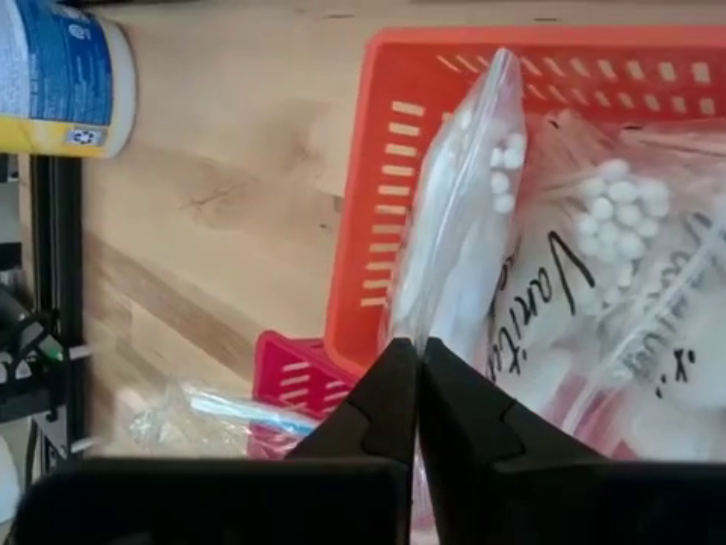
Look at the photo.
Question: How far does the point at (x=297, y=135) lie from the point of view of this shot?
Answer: 258 millimetres.

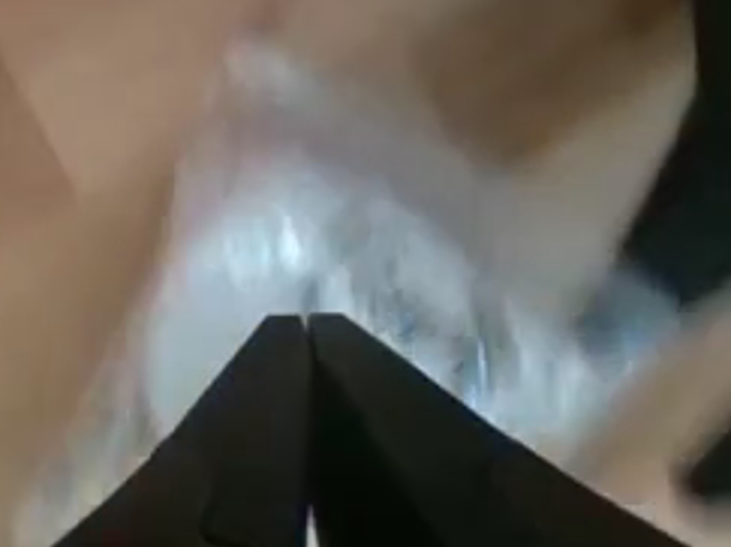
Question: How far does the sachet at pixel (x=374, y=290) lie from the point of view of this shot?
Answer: 207 millimetres.

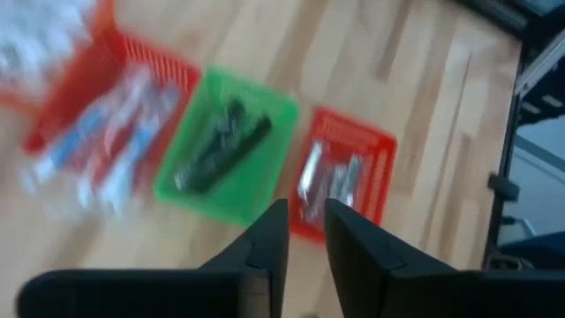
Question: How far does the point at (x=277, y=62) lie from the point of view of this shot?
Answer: 404 millimetres.

